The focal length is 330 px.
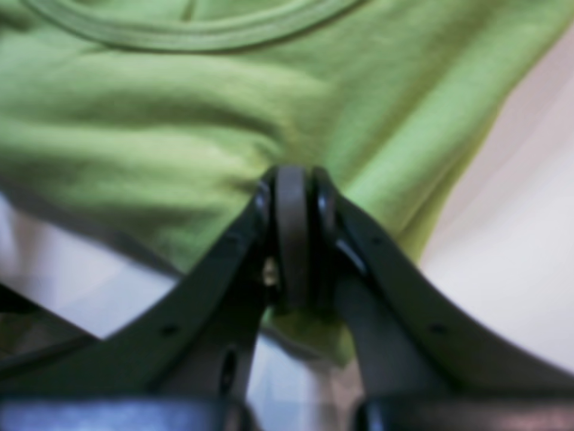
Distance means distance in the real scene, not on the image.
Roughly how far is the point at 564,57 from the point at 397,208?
80mm

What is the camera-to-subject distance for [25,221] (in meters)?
0.164

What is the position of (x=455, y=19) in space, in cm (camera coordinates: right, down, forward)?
(5.8, -6.7, 10.9)

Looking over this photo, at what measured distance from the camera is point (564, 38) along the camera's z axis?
0.110 metres

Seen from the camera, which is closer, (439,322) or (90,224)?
(439,322)

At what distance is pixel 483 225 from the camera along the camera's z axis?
0.361ft

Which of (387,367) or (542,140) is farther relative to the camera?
(542,140)

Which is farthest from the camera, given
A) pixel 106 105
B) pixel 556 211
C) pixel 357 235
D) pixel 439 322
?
pixel 106 105

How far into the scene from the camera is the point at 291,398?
121 mm

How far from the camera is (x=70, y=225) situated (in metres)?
0.156

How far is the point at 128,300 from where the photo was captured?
0.472 ft

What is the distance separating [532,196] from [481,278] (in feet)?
0.108

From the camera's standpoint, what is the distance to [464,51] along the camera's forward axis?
0.364ft

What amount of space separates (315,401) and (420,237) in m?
0.070

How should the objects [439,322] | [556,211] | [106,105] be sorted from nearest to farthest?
[439,322]
[556,211]
[106,105]

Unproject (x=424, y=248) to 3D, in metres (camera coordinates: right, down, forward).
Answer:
(0.049, 0.012, 0.114)

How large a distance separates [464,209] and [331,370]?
75 millimetres

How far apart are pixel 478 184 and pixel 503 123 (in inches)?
0.90

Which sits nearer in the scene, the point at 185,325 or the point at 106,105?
the point at 185,325

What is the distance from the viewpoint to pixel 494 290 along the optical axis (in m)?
0.107

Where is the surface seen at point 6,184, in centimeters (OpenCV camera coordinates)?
(-13.9, -1.6, 17.0)

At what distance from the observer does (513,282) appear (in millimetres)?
106
